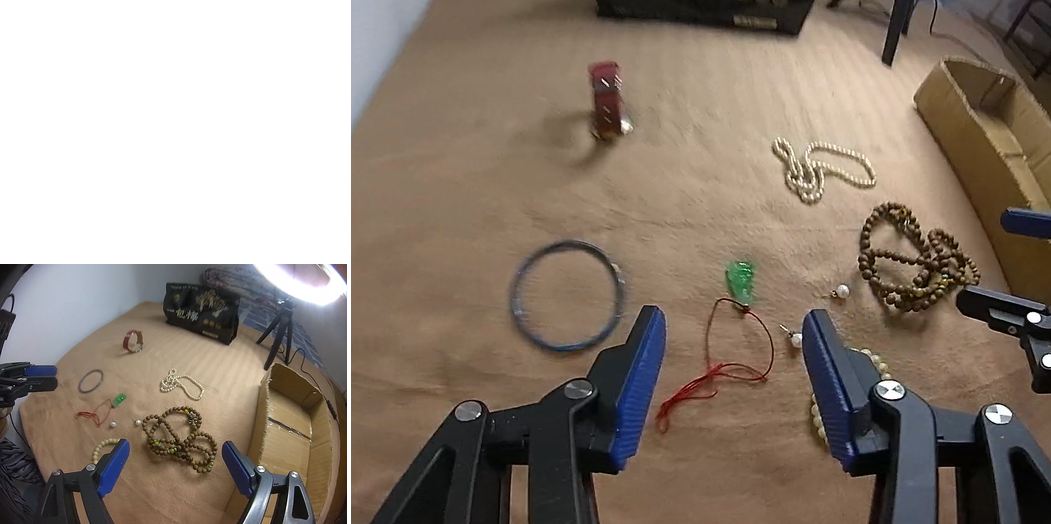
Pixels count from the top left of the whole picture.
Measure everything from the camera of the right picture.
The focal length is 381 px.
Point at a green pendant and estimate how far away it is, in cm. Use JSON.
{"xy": [740, 280], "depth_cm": 23.2}
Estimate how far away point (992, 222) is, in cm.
28.3
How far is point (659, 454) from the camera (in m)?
0.174
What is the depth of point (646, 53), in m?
0.332
